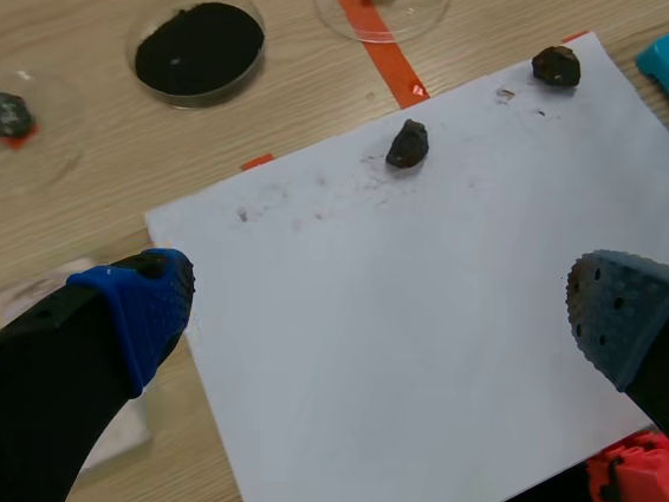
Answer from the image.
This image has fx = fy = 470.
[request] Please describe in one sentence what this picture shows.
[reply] Two gripper fingers with blue tips extend over a white sheet bearing two dark, rock-like lumps, on a wooden surface with transparent dishes nearby, one of which contains a black substance.
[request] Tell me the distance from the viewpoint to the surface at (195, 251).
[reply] 25.7 cm
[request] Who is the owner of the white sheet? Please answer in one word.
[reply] Indeterminable
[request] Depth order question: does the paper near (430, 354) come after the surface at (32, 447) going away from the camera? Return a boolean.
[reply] true
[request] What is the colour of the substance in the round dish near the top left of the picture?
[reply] Black
